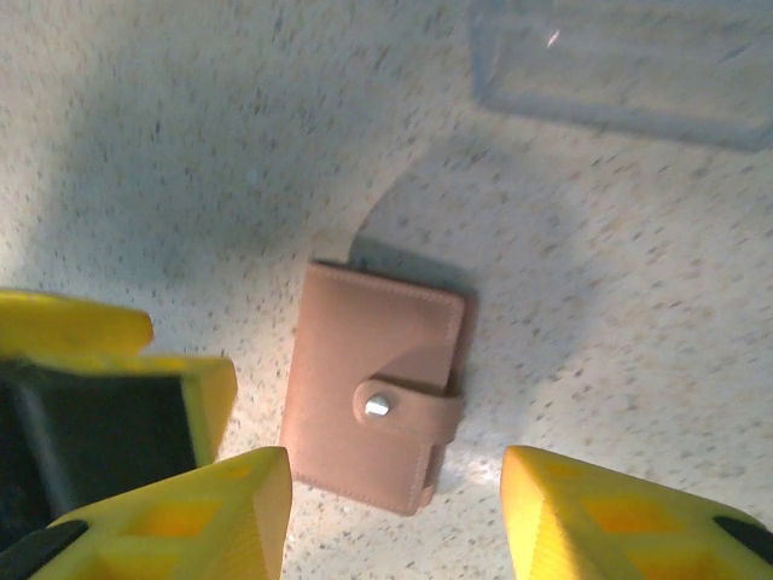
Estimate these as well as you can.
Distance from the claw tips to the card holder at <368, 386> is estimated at 0.108 metres.
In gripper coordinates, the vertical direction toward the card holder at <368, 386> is down.
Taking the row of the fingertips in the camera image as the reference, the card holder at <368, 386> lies above it.
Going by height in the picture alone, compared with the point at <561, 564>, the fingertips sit higher.
